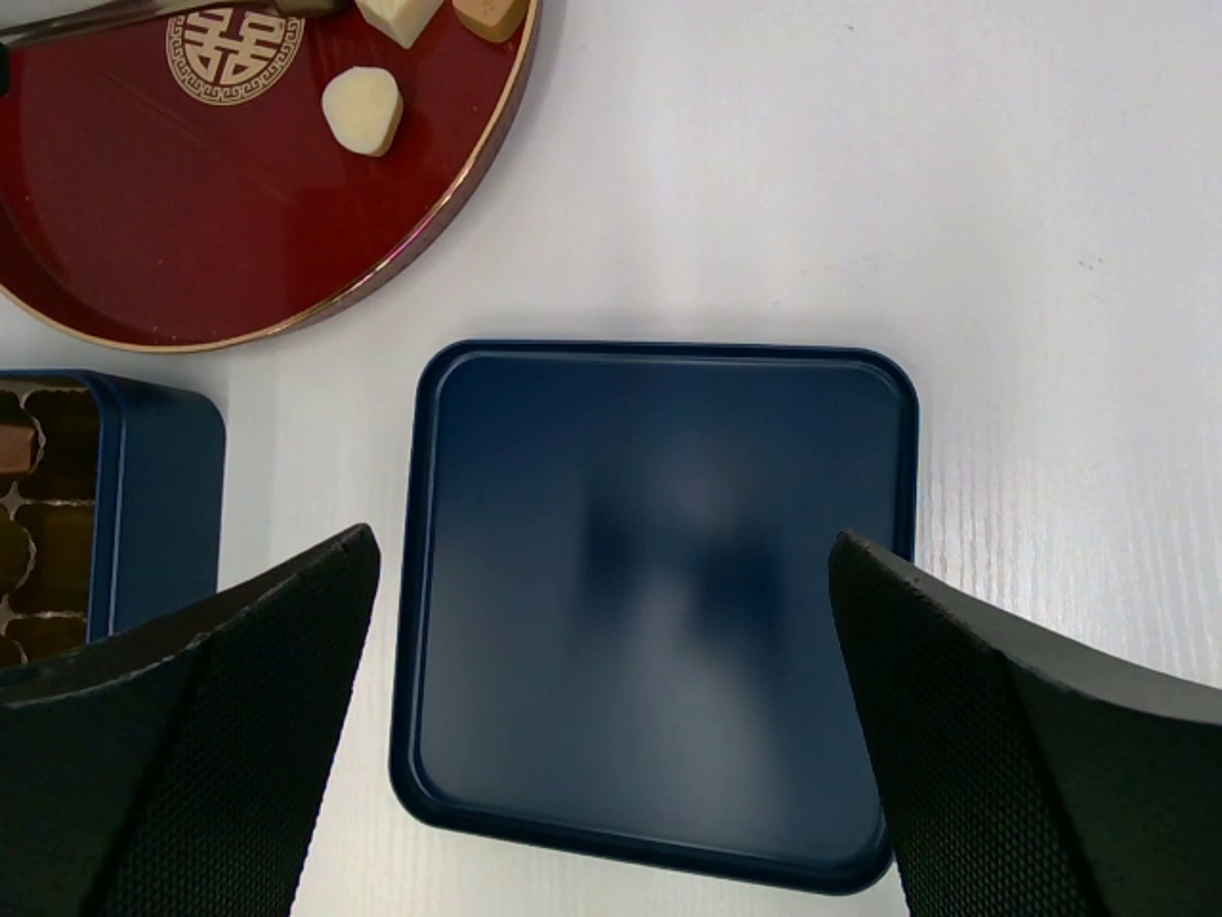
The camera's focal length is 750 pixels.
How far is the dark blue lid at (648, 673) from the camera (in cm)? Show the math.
True size: about 18.8 cm
Endpoints: (635, 860), (673, 347)
Size in pixels = sqrt((673 - 635)^2 + (860 - 347)^2) = 514 px
Depth = focal length * true size / size in pixels = 750 * 18.8 / 514 = 27.4 cm
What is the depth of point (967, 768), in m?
0.092
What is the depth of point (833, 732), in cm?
26.2
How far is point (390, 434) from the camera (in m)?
0.305
